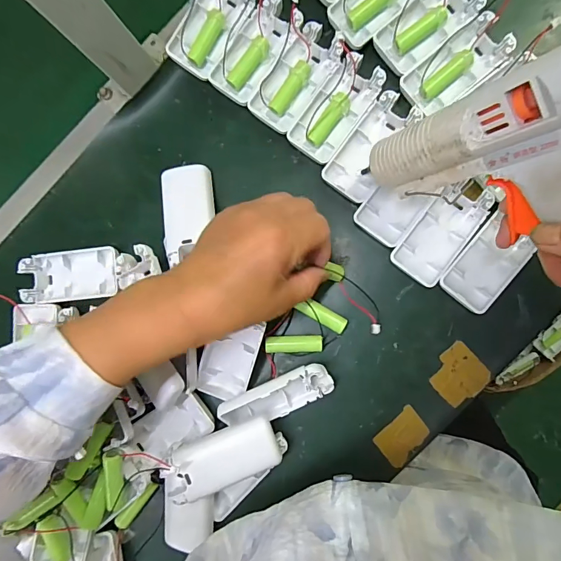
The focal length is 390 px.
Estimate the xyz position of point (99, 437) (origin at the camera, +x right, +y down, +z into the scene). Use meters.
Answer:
(-0.144, 0.126, 0.324)

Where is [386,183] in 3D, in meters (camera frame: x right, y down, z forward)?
(0.085, -0.076, 0.309)

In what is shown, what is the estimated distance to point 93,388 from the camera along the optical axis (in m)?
0.239

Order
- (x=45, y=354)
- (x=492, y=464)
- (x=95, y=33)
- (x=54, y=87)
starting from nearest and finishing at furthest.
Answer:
1. (x=45, y=354)
2. (x=95, y=33)
3. (x=492, y=464)
4. (x=54, y=87)

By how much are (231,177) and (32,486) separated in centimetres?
27.6

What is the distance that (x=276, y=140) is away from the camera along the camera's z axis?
36.7cm

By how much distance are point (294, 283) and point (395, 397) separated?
14.7 cm

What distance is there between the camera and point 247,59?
362mm

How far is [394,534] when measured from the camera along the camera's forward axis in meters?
0.219

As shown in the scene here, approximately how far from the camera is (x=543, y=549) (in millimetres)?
198

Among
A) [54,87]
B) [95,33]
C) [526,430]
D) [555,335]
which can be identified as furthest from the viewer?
[526,430]

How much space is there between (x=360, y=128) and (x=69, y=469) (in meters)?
0.371

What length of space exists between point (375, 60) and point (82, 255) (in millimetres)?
320

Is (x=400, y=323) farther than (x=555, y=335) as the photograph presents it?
No

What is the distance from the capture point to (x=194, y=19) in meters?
0.368

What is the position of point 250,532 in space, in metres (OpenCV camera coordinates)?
(-0.019, 0.168, 0.259)

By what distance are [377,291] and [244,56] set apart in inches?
9.44

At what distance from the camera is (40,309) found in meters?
0.385

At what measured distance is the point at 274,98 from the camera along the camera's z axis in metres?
0.356

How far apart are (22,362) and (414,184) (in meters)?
0.286

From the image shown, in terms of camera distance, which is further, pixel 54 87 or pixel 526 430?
pixel 526 430

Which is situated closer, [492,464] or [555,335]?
[492,464]

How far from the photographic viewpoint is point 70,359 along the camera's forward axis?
0.776ft
